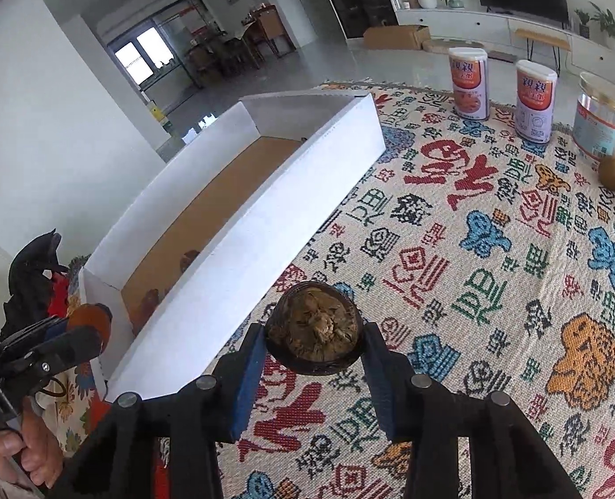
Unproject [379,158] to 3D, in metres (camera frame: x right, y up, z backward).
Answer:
(0.094, 0.119, -0.332)

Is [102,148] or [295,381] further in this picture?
[102,148]

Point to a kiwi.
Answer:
(611, 171)

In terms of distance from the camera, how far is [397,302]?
21.7 cm

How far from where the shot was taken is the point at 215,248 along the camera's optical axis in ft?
0.74

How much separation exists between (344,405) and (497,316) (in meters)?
0.14

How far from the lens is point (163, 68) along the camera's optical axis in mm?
3595

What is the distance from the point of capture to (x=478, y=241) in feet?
0.71

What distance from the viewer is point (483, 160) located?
0.876 ft

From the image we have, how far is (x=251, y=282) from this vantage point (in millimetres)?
274

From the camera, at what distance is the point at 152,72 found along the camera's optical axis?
3.50 meters

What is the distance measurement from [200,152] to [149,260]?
0.22 metres

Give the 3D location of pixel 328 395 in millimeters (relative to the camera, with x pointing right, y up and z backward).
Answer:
(17, -116, -193)

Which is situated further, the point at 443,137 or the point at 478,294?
the point at 443,137

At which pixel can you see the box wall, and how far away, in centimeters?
[264,229], 26.0 centimeters

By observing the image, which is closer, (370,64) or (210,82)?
(370,64)

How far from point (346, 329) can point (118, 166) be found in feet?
6.76

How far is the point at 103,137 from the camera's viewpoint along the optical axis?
135.0 centimetres

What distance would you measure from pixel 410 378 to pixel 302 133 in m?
0.43

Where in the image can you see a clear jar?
(600, 120)
